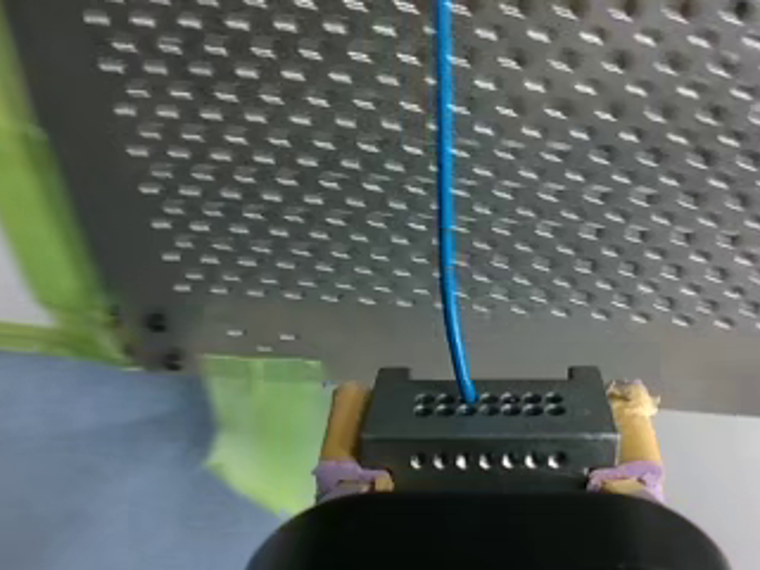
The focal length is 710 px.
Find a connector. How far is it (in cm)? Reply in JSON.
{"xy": [488, 440], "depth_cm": 10.8}
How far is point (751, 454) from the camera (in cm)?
42.6
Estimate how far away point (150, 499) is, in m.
0.510
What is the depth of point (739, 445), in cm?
42.1
